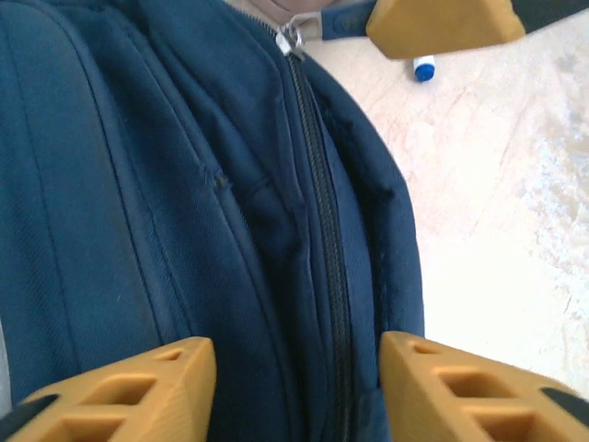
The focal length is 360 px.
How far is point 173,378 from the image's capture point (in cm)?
6.9

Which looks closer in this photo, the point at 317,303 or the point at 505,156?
the point at 317,303

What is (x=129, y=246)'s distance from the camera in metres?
0.105

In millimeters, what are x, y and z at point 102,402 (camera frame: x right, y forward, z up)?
(-36, 68, -35)

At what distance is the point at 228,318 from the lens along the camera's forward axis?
10.3cm

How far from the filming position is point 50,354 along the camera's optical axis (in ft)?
0.326

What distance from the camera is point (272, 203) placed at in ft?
0.358

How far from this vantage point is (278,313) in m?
0.106

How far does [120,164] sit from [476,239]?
207 millimetres

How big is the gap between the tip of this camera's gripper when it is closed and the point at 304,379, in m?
0.013

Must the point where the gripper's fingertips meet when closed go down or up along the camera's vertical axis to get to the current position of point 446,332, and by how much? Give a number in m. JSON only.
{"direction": "down", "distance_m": 0.030}

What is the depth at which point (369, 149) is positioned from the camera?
11.3 centimetres

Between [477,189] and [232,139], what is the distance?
0.621ft

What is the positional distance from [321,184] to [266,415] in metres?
0.067

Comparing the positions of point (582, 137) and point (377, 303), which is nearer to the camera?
point (377, 303)

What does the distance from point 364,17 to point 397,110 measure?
0.155m

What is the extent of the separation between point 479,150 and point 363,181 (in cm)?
18.0

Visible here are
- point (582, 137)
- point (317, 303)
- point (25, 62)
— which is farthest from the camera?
point (582, 137)

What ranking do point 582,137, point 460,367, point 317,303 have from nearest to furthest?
point 460,367 < point 317,303 < point 582,137

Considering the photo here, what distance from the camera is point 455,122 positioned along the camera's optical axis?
10.10 inches

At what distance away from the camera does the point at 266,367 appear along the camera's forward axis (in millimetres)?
100

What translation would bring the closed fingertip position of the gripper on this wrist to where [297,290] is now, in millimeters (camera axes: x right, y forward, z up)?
(1, 8, 14)

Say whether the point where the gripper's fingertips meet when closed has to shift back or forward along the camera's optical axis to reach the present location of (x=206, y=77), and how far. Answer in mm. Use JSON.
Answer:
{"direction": "forward", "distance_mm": 27}

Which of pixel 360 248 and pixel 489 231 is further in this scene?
pixel 489 231

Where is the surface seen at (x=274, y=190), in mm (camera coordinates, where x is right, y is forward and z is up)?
(-5, 109, 9)

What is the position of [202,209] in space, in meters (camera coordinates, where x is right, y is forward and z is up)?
(-0.027, 0.109, 0.003)

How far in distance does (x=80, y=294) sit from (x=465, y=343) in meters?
0.193
